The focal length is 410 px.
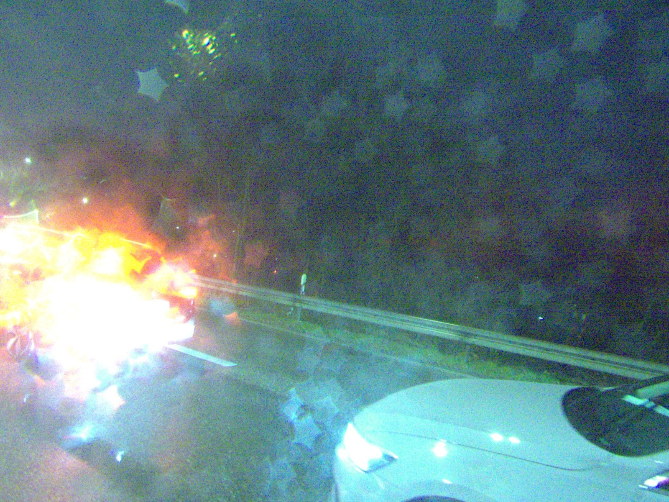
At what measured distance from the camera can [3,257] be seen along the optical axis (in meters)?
5.06

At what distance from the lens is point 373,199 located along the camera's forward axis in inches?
614

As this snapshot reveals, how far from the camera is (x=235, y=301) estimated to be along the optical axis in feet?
40.9

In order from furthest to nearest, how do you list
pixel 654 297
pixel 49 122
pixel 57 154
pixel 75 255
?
pixel 49 122 > pixel 57 154 > pixel 654 297 > pixel 75 255

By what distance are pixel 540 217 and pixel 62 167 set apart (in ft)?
120

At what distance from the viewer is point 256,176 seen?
55.6 ft

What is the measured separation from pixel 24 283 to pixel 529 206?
27271mm

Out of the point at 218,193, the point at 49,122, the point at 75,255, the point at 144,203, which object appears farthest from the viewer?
the point at 49,122

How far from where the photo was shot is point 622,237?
45.2 ft

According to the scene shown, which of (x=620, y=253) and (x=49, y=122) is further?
(x=49, y=122)

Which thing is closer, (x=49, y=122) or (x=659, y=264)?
(x=659, y=264)

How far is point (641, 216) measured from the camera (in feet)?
44.4

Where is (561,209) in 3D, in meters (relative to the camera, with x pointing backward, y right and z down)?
(-23.64, 12.69, -2.23)

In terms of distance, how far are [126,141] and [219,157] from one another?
24.2m

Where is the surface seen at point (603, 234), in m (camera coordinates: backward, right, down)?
(-13.87, 8.82, -0.50)

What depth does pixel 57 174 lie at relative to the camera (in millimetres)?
31955

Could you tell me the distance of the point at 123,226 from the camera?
23.9 m

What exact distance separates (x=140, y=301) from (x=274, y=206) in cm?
1213

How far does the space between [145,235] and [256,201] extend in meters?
6.13

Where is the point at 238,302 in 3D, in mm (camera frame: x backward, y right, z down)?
(-12550, -2959, 1520)

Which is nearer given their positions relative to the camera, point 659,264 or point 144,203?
point 659,264

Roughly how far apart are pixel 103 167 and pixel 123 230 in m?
15.5

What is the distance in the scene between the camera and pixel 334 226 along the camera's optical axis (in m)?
15.5
